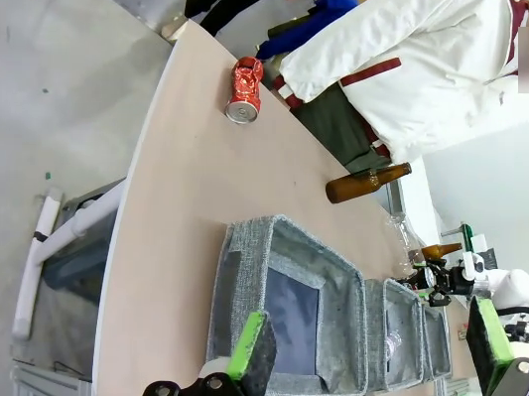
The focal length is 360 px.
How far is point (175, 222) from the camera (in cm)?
42.6
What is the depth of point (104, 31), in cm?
128.1
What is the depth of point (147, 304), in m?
0.361
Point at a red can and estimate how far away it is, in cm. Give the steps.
Position in the image: (242, 109)
Endpoints: (232, 87), (259, 92)
Span in pixels = √((259 − 232)² + (92 − 87)²) = 27 px
Physical span ≈ 4.5 cm
Depth = focal length × physical span ÷ span in pixels = 360 × 4.5 ÷ 27 = 60.0 cm
